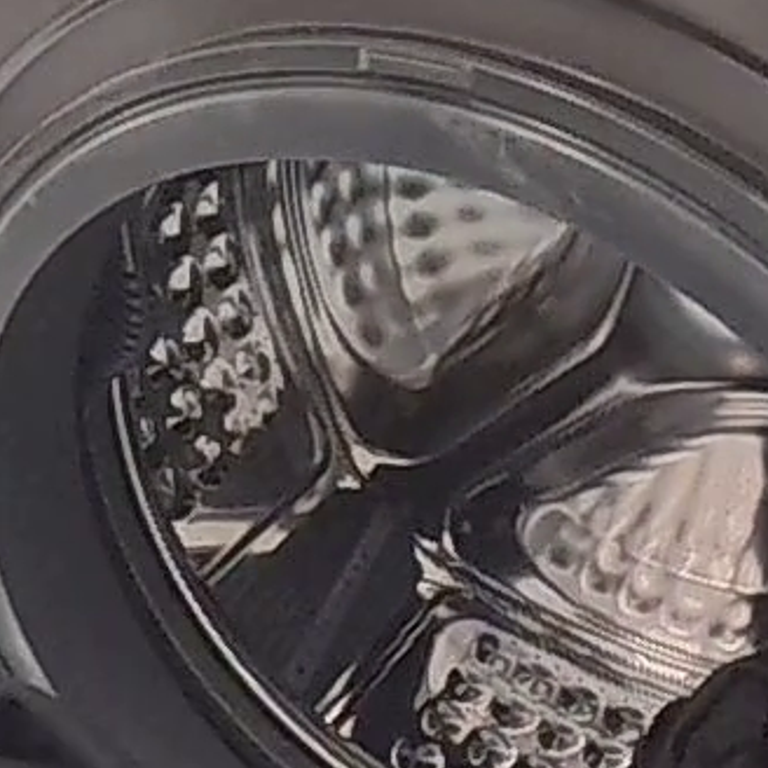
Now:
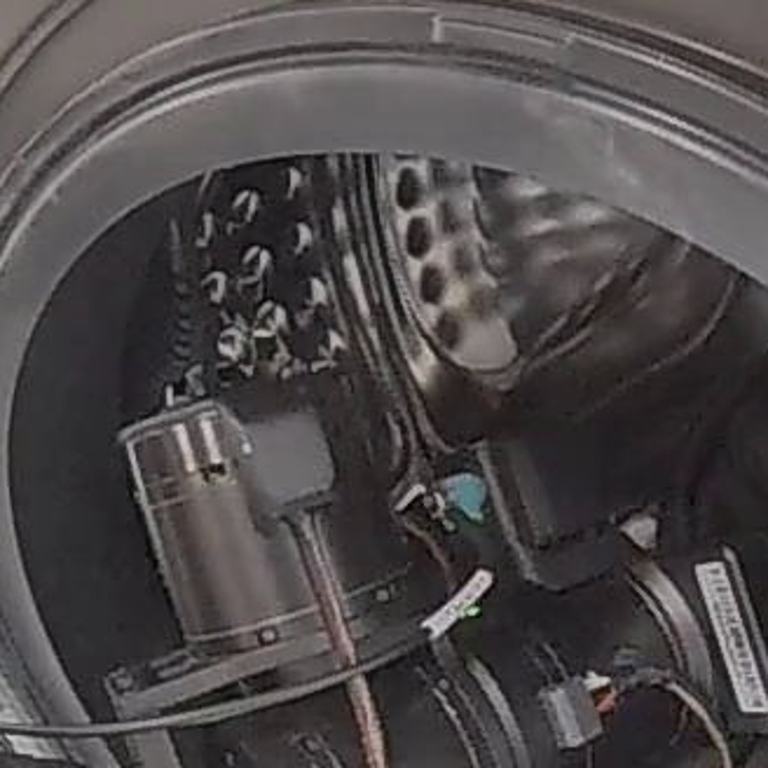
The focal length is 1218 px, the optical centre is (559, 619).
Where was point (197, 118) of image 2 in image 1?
[158, 133]
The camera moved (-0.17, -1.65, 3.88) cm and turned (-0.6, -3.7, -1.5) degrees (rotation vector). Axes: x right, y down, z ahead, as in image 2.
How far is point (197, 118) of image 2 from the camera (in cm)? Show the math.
Match in image 1: (158, 133)
Lens distortion: too large to triangulate
Estimated depth: about 18.7 cm
